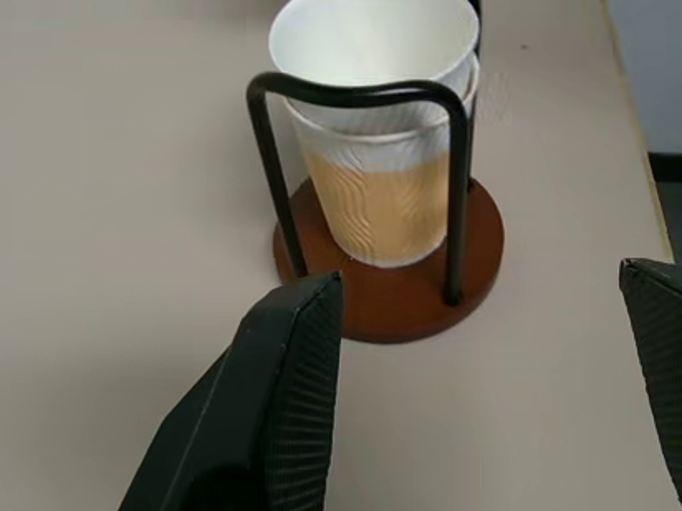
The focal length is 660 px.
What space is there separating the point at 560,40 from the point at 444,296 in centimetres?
19.1

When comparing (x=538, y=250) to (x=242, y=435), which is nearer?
(x=242, y=435)

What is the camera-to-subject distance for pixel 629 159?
306mm

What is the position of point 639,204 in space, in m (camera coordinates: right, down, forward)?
(0.139, -0.024, 0.291)

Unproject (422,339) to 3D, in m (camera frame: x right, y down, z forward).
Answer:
(0.033, 0.034, 0.262)

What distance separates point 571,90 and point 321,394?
29.7cm

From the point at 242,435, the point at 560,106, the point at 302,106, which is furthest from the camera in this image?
the point at 560,106

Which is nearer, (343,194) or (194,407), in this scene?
(194,407)

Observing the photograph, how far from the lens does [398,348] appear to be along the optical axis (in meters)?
0.262

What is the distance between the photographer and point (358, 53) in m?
0.239

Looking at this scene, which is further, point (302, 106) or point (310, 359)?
point (302, 106)

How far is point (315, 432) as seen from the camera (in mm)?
83

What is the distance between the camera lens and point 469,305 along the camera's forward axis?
0.854ft

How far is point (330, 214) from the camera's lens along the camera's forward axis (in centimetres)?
25.8

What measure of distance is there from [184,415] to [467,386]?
7.56 inches

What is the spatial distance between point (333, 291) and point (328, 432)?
2.0cm

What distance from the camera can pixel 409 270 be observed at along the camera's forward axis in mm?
271

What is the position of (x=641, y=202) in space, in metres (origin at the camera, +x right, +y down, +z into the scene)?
(0.140, -0.024, 0.291)

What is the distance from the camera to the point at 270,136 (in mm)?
215

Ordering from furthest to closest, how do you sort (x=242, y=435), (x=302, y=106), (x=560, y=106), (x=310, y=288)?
(x=560, y=106)
(x=302, y=106)
(x=310, y=288)
(x=242, y=435)

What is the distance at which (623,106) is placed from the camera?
0.326 metres

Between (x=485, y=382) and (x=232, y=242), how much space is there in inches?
4.94

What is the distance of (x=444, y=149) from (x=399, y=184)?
20mm
